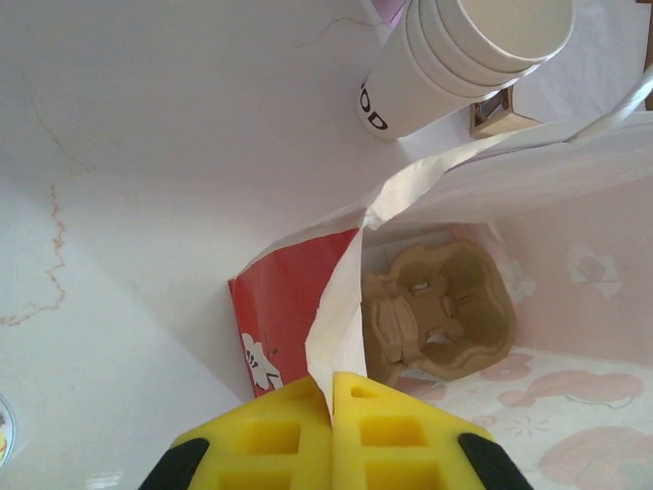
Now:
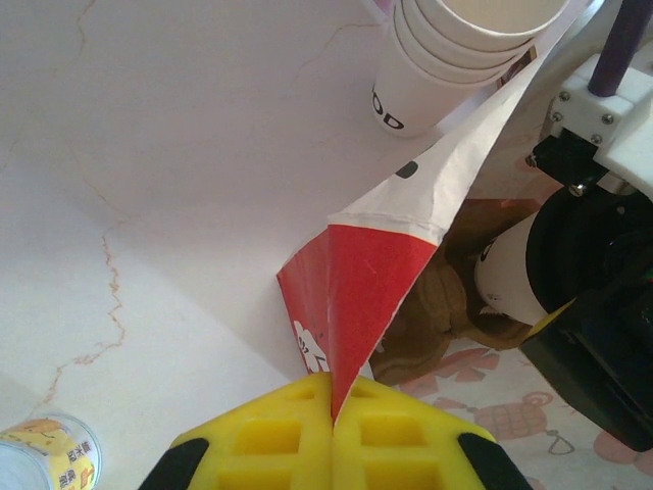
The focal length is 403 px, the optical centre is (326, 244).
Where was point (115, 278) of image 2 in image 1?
[61, 233]
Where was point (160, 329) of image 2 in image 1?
[106, 296]
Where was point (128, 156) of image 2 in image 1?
[93, 102]
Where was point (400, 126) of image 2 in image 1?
[384, 126]
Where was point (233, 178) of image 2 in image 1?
[208, 147]
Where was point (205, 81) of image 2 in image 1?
[192, 40]
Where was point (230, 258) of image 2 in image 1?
[194, 231]
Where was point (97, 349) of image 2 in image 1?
[27, 310]
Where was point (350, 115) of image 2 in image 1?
[335, 107]
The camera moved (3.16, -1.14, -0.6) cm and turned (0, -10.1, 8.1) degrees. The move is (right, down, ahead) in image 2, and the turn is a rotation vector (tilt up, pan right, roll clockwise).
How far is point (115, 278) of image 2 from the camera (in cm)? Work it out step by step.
Same point in image 1: (61, 233)
Lens distortion: small
Corrected for the turn = (61, 233) rotated by (0, 10.1, -8.1) degrees = (154, 263)
Parallax in x = 154 − 115 = 39 px
Pixels from centre = 154 − 326 = -172 px
Depth = (focal length × move right − pixels from centre × move ahead) / parallax = (403 × 3.16 − (-172) × (-0.6)) / 39 = (1273.48 − 103.2) / 39 = 1170.28 / 39 = 30.0 cm
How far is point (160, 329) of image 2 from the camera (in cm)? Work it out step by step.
Same point in image 1: (106, 296)
Lens distortion: small
Corrected for the turn = (106, 296) rotated by (0, 10.1, -8.1) degrees = (199, 316)
Parallax in x = 199 − 160 = 39 px
Pixels from centre = 199 − 326 = -127 px
Depth = (focal length × move right − pixels from centre × move ahead) / parallax = (403 × 3.16 − (-127) × (-0.6)) / 39 = (1273.48 − 76.2) / 39 = 1197.28 / 39 = 30.7 cm
